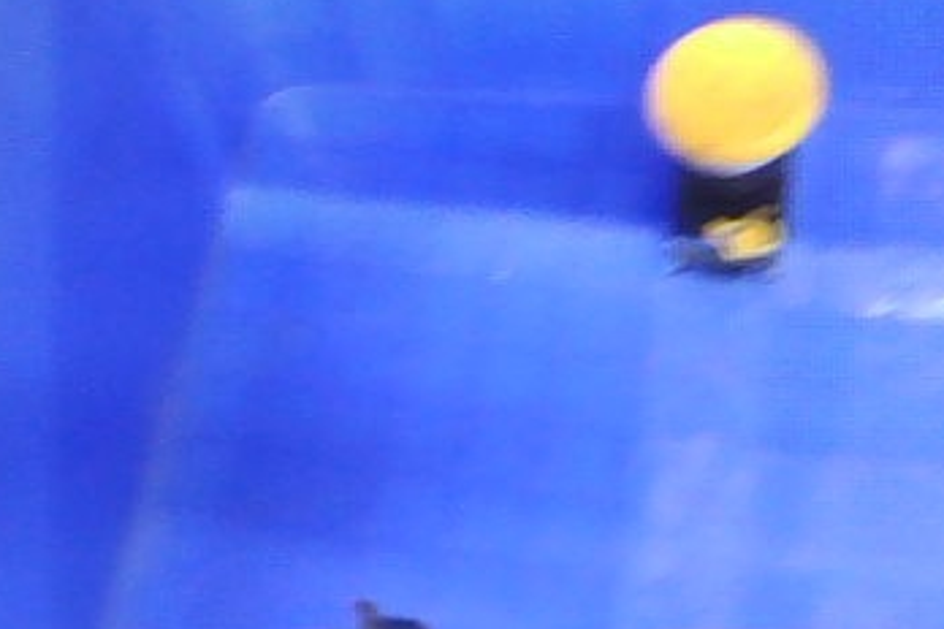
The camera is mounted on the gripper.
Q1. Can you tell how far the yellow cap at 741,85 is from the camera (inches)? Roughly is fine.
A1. 12 inches.

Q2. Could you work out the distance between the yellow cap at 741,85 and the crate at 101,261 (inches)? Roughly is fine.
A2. 7 inches.

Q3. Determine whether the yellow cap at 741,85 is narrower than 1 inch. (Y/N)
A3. N.

